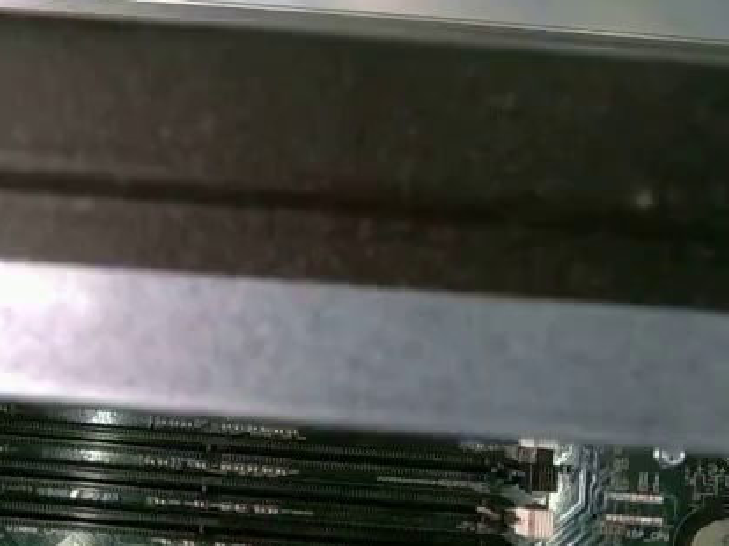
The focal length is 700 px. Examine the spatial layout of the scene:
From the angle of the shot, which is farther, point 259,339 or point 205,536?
point 205,536

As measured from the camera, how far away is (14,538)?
0.540 feet

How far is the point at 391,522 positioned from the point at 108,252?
0.157 meters

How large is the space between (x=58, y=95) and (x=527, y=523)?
155 millimetres

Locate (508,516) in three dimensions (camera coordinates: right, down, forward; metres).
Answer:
(0.034, 0.059, 0.167)

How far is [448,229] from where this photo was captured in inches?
1.33

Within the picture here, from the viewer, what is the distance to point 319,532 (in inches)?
6.75

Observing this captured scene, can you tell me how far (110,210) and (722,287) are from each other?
2.9cm

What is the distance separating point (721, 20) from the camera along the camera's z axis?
23.3 cm

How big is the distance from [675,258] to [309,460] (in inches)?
5.93

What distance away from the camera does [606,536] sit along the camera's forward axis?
181 millimetres

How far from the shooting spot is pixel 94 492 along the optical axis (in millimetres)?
168

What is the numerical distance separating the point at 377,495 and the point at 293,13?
146 millimetres

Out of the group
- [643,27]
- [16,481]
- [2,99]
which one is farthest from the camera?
[643,27]

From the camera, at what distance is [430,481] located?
17.6 centimetres

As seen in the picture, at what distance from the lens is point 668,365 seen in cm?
3.4

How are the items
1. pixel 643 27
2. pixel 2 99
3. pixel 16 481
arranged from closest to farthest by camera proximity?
pixel 2 99
pixel 16 481
pixel 643 27

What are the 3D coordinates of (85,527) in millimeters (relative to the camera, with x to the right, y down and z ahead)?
(-71, 65, 166)

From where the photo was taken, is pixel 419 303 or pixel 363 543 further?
pixel 363 543

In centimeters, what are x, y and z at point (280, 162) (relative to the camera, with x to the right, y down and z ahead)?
(-0.4, -0.5, 3.3)

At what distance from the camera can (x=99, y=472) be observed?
0.552ft

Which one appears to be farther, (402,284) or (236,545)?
(236,545)

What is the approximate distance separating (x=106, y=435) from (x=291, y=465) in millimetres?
48
